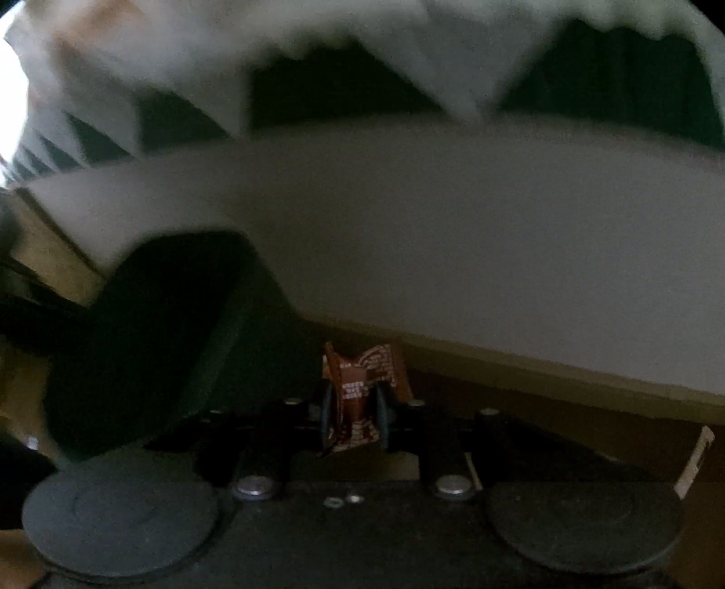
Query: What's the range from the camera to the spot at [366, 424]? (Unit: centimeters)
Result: around 12.5 cm
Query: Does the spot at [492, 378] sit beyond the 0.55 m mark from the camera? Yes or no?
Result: no
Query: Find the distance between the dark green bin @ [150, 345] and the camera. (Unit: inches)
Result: around 13.7 in
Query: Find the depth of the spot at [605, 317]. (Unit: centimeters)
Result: around 21.5 cm
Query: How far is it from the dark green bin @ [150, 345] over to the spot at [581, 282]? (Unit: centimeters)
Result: around 44.0 cm
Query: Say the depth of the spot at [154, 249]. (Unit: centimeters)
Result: around 29.3 cm
